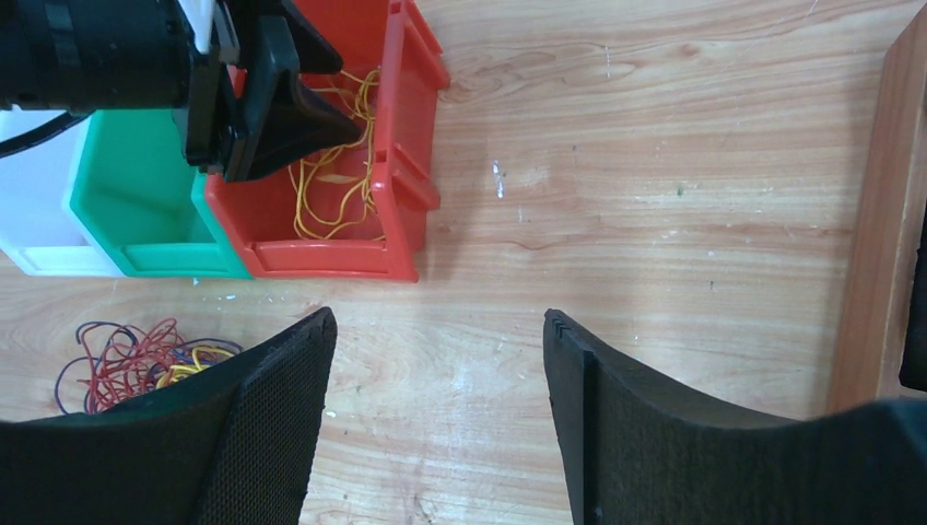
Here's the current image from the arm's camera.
As seen in the picture, which way should the gripper move horizontally to close the gap between itself and the green plastic bin at x=140, y=207? Answer: left
In comparison with the red bin at x=413, y=70, is the green plastic bin at x=140, y=207 positioned left or right in the photo? Answer: left
In this photo, would you say the red bin at x=413, y=70 is down or up from the green plastic bin at x=140, y=207? Answer: up
If the gripper moves 380 millimeters straight forward, do its fingertips overshoot the position level with the red bin at x=413, y=70? Answer: Yes
Advancing 400 millimeters: do the gripper fingertips pass the green plastic bin at x=140, y=207? Answer: Yes
